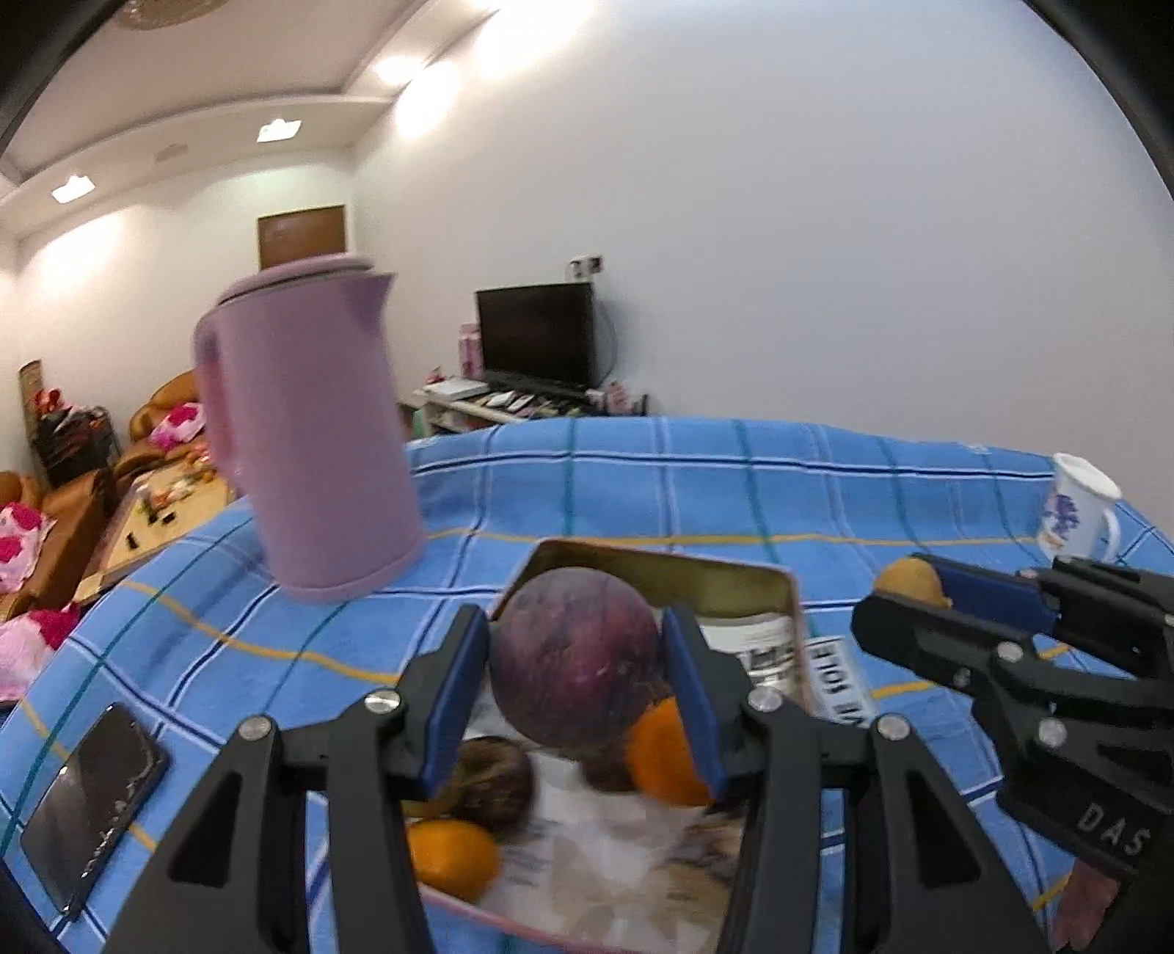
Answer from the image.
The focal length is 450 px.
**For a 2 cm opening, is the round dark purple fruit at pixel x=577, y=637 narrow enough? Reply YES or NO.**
NO.

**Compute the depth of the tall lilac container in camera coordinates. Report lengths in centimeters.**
22 cm.

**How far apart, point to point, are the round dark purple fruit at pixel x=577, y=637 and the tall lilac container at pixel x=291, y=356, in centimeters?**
24 cm.

